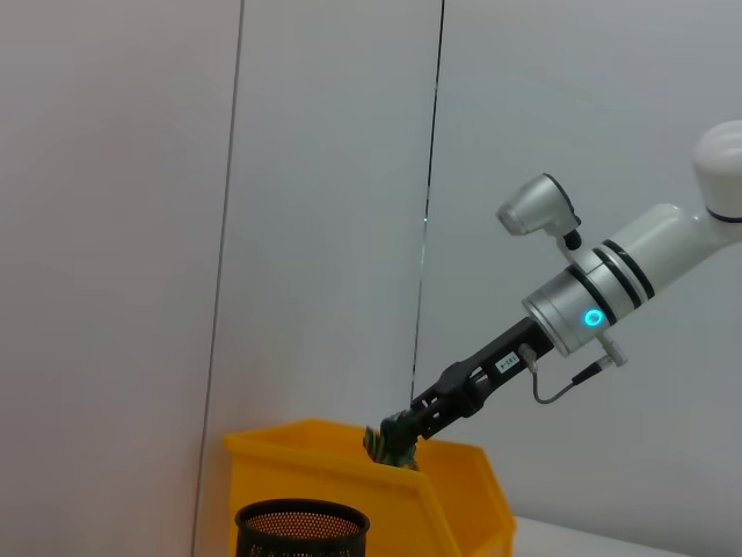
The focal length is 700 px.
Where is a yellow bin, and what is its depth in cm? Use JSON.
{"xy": [436, 527], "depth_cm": 50.6}
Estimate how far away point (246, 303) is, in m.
0.668
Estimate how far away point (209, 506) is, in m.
0.640
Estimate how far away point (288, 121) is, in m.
0.711
